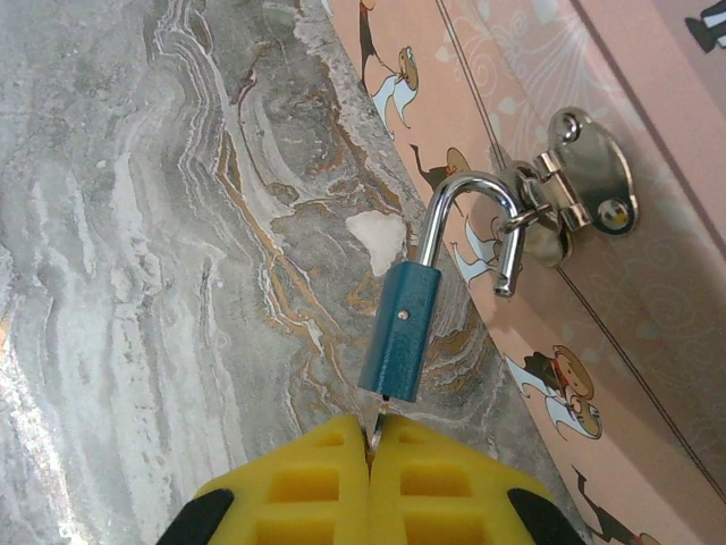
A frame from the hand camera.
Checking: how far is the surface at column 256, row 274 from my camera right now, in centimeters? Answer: 13.6
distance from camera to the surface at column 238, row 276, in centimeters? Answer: 13.5
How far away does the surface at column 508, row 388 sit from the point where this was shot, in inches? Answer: 5.5
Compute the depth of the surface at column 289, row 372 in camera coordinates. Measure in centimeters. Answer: 13.1
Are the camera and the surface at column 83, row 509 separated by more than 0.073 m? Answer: Yes.
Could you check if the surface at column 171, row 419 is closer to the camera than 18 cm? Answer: Yes.
